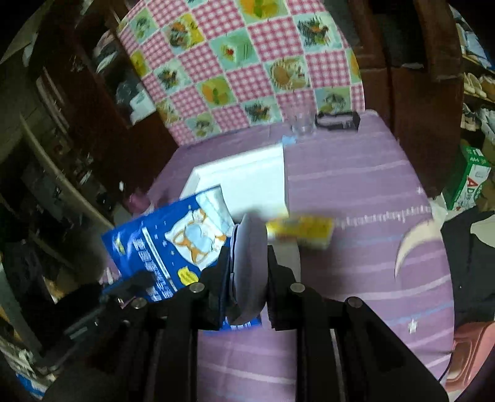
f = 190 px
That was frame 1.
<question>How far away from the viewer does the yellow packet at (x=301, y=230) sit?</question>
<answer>27.8 cm.</answer>
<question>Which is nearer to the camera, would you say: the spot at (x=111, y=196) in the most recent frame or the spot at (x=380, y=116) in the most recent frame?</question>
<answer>The spot at (x=380, y=116) in the most recent frame.</answer>
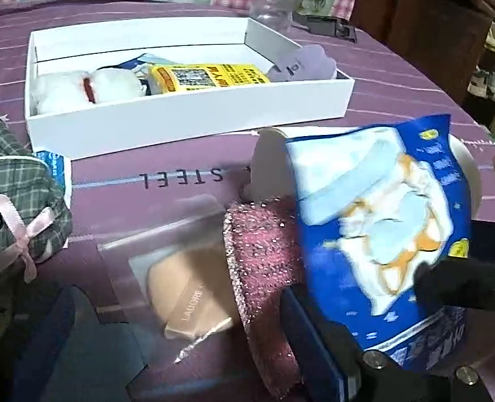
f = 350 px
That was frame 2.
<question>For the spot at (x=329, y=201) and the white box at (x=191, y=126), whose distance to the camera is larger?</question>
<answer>The white box at (x=191, y=126).</answer>
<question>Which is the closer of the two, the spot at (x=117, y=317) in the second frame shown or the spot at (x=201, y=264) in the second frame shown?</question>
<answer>The spot at (x=117, y=317) in the second frame shown.</answer>
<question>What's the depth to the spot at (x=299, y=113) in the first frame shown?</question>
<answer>45.0 cm.</answer>
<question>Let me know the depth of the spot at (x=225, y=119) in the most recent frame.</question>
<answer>25.1 cm.</answer>
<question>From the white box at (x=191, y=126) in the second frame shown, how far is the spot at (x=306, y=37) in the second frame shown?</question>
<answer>38.2 cm.</answer>
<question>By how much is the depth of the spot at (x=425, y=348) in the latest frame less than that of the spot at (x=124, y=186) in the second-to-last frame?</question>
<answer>26.8 cm.</answer>
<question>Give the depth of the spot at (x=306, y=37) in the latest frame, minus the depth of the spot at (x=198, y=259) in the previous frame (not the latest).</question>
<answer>35.2 cm.</answer>
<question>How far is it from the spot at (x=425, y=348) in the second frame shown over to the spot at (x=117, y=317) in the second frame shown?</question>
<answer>14.2 cm.</answer>
